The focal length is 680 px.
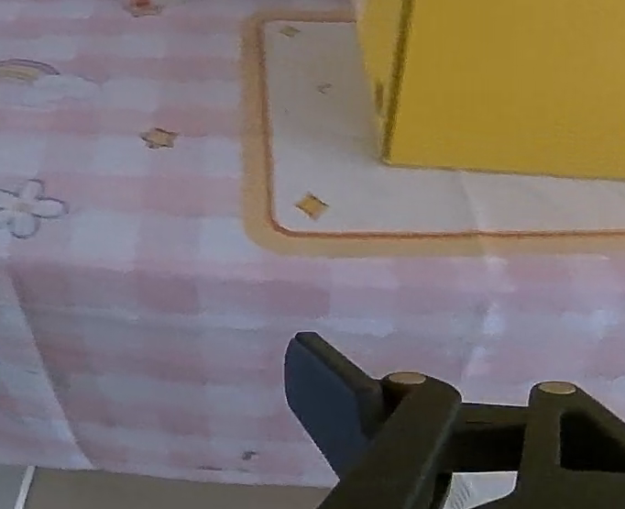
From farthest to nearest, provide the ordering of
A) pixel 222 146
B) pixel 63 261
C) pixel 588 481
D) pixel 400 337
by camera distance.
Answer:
pixel 222 146
pixel 400 337
pixel 63 261
pixel 588 481

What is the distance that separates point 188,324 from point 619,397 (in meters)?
0.234

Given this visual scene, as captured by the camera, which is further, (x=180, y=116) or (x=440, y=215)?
(x=180, y=116)

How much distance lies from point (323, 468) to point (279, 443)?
0.042 metres

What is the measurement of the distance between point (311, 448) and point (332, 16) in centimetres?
26.4

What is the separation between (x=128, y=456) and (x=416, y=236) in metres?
0.212

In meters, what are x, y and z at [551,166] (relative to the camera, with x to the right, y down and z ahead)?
(0.120, -0.040, 0.325)

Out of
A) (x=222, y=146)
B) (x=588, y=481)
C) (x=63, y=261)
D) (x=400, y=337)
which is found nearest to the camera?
(x=588, y=481)

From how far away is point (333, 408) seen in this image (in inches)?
4.55

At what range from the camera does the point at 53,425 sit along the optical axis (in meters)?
0.354

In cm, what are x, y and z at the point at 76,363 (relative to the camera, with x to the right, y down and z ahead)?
(-10.9, 5.3, 30.7)

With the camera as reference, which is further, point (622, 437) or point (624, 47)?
point (624, 47)

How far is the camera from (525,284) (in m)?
0.283

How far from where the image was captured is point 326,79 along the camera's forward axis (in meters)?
0.372

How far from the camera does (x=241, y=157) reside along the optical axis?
31.9 centimetres

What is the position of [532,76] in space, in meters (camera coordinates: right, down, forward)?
(0.101, -0.074, 0.287)

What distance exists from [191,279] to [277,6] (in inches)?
9.30

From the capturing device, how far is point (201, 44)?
38.8 cm

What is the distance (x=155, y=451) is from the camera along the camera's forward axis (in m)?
0.373

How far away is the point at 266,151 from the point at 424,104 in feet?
0.260

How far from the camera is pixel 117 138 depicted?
12.69 inches

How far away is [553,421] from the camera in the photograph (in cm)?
8.6

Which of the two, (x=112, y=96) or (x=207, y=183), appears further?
(x=112, y=96)
